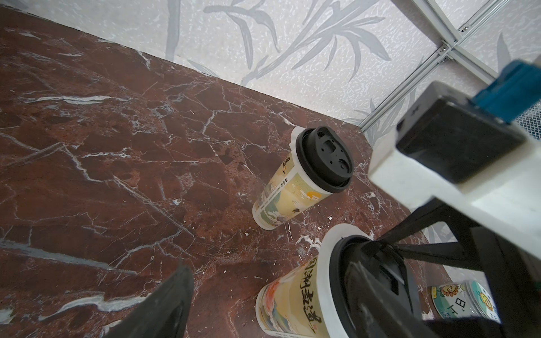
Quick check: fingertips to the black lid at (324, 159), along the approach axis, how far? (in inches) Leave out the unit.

5.5

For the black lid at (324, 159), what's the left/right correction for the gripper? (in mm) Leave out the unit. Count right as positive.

64

